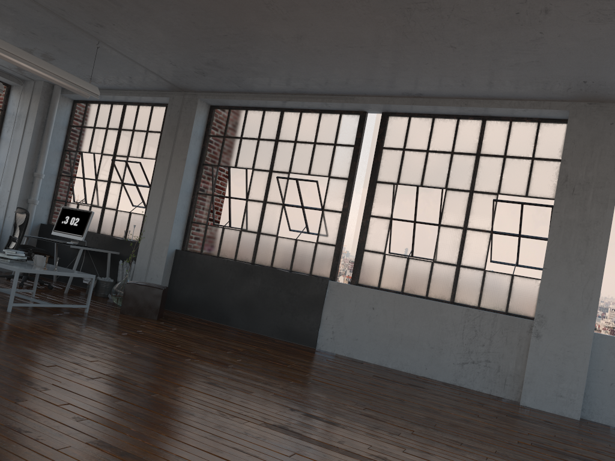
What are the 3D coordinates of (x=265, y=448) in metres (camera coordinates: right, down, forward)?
(-0.22, 1.08, 2.81)

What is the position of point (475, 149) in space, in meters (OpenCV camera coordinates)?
(2.02, -1.15, 6.39)

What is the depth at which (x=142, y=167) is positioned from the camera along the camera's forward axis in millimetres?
8304

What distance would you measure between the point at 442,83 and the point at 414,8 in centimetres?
157

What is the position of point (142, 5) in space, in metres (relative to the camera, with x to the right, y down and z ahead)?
(-1.65, -2.40, 5.32)

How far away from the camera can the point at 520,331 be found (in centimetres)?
580

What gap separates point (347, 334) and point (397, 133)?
8.65ft

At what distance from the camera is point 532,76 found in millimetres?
5264

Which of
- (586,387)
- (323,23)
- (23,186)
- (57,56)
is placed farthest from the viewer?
(23,186)

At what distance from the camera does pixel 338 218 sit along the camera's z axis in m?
7.05

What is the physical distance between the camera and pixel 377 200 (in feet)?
22.5

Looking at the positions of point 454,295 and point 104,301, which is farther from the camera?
point 104,301

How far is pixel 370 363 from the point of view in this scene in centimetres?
644

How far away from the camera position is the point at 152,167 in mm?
38743

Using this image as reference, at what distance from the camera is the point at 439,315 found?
6.19 meters

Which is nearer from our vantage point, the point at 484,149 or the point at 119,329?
the point at 119,329

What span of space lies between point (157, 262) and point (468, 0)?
18.1 ft

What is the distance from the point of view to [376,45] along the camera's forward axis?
5.24m

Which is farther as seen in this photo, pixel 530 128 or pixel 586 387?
pixel 530 128

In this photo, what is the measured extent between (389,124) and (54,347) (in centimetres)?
472

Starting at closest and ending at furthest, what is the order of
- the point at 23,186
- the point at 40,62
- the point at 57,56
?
the point at 40,62 → the point at 57,56 → the point at 23,186

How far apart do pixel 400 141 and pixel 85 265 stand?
5.43 m

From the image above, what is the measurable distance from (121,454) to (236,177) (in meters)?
5.66
